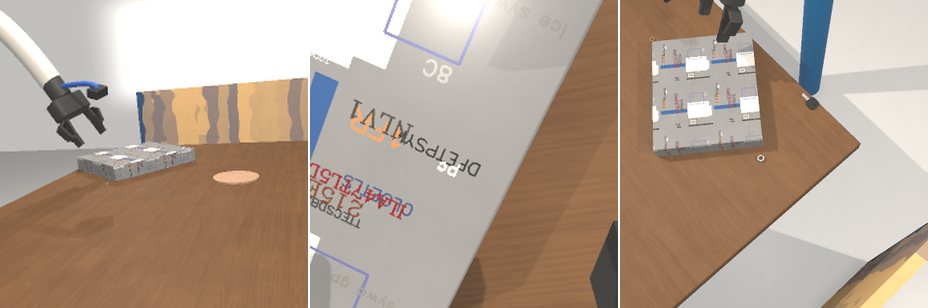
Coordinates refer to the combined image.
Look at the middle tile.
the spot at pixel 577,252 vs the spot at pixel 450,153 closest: The spot at pixel 450,153
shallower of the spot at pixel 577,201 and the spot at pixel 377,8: The spot at pixel 377,8
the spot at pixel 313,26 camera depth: 6.7 in
